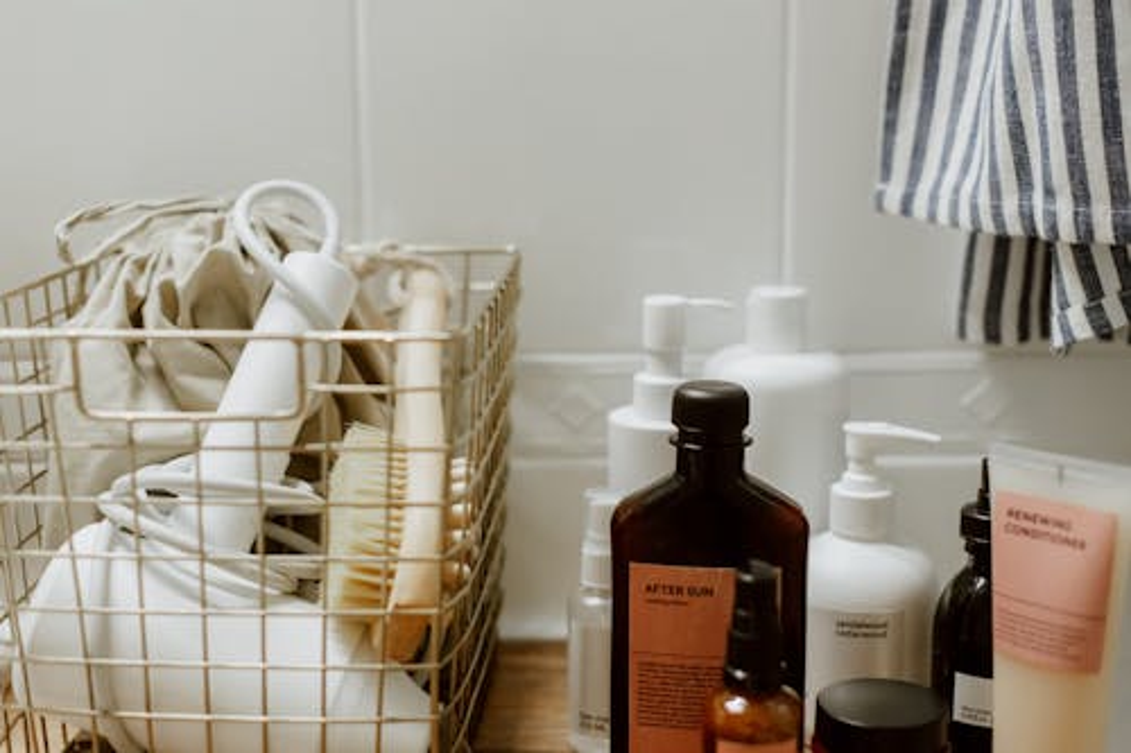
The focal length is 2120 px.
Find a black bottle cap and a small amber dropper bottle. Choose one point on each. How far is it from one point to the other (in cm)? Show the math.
Black bottle cap: at (754, 629), depth ≈ 78.7 cm
Small amber dropper bottle: at (754, 674), depth ≈ 79.1 cm
Difference in the image plane ≈ 1.7 cm
Depth difference = 79.1 - 78.7 = 0.4 cm
Straight-line distance = √(difference in the image plane² + depth difference²) = √(1.7² + 0.4²) = 1.7 cm
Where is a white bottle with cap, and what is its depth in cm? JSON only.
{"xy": [867, 577], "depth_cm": 89.7}
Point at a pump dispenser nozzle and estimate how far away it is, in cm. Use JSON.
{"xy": [865, 480], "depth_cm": 91.0}
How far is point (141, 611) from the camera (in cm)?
83.6
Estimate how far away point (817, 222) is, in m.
1.06
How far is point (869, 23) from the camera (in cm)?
104.5
